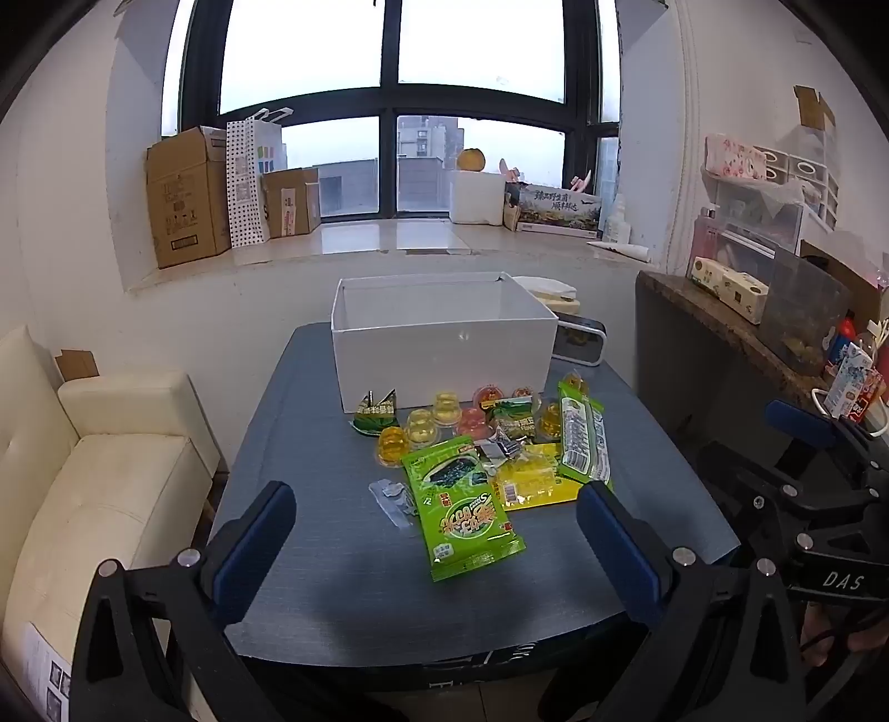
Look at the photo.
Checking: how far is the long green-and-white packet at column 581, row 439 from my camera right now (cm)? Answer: It's about 35.4cm away.
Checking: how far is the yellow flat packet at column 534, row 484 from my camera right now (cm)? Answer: It's about 32.9cm away.
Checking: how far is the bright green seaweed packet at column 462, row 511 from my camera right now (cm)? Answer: It's about 28.4cm away.
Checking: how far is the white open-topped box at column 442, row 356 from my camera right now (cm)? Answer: It's about 41.3cm away.
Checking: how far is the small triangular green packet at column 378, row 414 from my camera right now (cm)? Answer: It's about 39.5cm away.
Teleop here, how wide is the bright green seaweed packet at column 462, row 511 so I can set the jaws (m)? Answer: Around 0.073m across.
